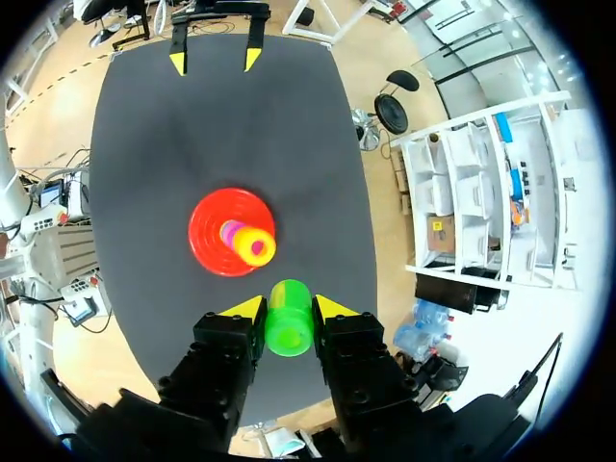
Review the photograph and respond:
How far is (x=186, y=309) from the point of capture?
349 millimetres

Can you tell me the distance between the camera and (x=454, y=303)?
127.6cm

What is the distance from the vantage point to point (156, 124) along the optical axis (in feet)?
1.046

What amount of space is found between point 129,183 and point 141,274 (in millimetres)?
188

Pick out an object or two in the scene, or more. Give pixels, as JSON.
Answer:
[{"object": "green cylinder", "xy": [290, 328]}]

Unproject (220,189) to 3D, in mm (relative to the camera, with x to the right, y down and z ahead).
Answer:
(-149, -71, 378)

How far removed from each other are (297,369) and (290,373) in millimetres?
25

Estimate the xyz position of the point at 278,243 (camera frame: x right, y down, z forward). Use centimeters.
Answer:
(-3.7, 3.8, 42.3)

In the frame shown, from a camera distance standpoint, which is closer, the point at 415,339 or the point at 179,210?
the point at 179,210

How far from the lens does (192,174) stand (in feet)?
1.171

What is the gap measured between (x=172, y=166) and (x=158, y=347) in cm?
40.1

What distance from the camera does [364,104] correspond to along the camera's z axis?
4.648 ft

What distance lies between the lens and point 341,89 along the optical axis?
482 mm

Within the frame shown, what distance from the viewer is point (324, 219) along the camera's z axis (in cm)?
46.1

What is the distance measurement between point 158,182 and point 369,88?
1.850 m

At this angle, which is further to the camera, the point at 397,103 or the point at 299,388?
the point at 397,103

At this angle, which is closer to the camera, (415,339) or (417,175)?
(417,175)

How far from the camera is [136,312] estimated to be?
0.304 meters
